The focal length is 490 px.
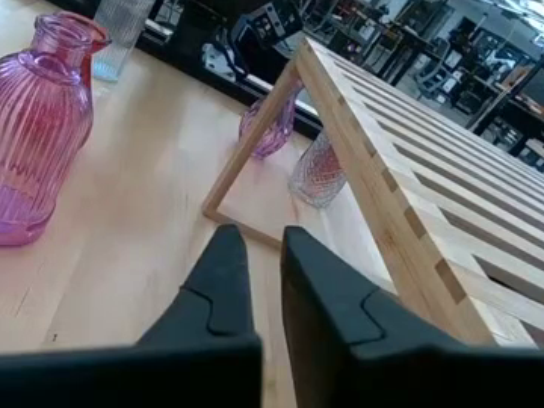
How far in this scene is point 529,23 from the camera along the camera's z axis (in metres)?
4.677

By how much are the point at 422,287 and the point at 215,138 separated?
43.4 cm

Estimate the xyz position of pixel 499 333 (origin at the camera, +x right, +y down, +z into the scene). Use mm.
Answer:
(53, 30, 124)

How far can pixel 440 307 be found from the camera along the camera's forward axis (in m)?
0.137

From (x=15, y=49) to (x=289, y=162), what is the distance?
0.340 metres

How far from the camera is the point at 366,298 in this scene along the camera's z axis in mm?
75

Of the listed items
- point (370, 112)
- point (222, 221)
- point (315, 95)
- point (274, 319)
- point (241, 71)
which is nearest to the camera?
point (274, 319)

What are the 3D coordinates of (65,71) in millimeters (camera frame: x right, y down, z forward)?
(-110, -71, 247)

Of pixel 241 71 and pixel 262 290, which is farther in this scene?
pixel 241 71

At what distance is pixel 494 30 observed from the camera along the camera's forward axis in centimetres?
476.6

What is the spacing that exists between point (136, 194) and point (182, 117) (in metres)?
0.191

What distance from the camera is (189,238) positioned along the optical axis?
0.375m

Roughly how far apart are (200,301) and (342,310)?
0.020m

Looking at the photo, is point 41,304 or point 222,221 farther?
point 222,221

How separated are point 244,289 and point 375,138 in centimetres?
14.7

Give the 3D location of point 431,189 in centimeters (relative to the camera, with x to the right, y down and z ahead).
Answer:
(6.2, -0.6, 20.1)

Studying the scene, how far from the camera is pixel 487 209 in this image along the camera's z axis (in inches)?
8.42

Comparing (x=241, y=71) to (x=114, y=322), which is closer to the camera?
(x=114, y=322)

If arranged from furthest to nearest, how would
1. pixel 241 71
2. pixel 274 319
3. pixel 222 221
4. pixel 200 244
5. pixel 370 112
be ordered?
pixel 241 71 > pixel 222 221 > pixel 200 244 > pixel 370 112 > pixel 274 319

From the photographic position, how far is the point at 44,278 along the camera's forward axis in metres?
0.263

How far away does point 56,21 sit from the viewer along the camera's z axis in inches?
9.37

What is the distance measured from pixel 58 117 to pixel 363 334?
232 mm

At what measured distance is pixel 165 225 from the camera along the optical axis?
369 millimetres
